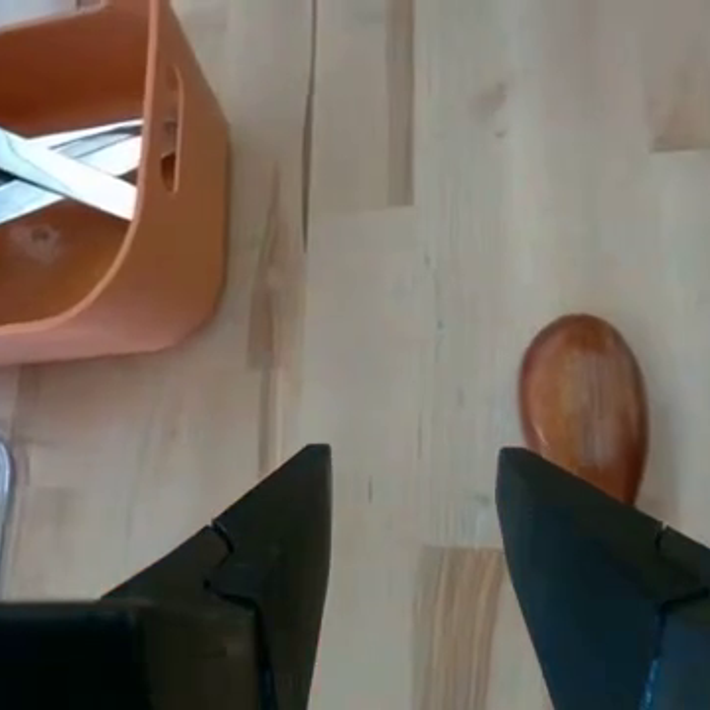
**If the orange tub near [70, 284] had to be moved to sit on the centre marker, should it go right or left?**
right

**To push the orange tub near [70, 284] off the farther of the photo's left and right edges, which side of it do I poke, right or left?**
left

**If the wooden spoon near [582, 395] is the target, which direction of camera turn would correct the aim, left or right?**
right

